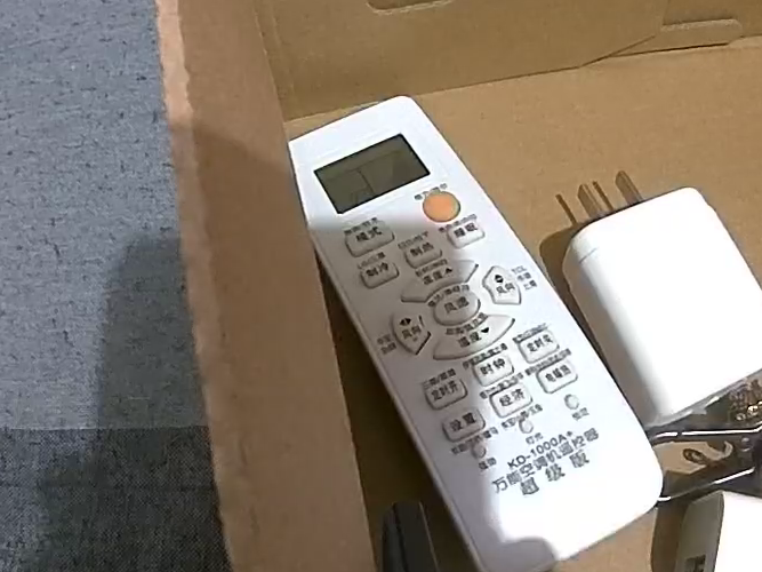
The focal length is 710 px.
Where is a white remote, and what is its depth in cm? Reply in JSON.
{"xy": [464, 333], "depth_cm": 16.2}
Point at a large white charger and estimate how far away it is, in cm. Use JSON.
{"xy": [679, 299], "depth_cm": 15.5}
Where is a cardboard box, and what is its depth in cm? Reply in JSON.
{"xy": [215, 355], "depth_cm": 7.2}
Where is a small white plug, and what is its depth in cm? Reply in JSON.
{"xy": [743, 557], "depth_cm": 13.0}
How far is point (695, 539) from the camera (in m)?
0.146
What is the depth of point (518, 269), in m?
0.168
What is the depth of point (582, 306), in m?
0.169
